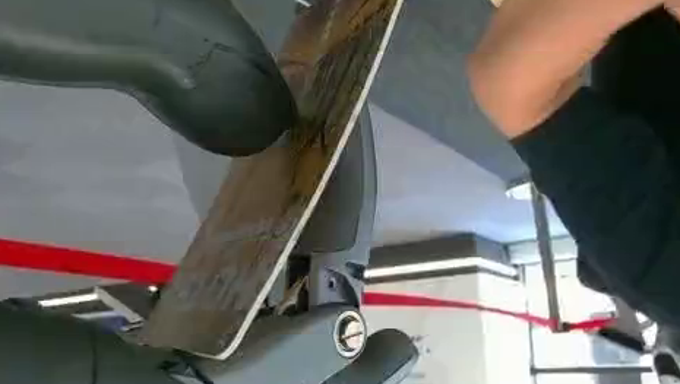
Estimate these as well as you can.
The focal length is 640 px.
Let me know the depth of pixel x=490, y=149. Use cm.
Roughly 351.0 centimetres
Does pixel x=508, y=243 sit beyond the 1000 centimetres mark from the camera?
No
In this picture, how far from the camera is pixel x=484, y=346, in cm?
Roughly 545.7 centimetres
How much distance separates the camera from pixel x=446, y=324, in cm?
Roughly 569.7 centimetres
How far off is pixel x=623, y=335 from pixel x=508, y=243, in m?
Roughly 2.778 metres
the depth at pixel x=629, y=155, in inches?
Roughly 25.1 inches
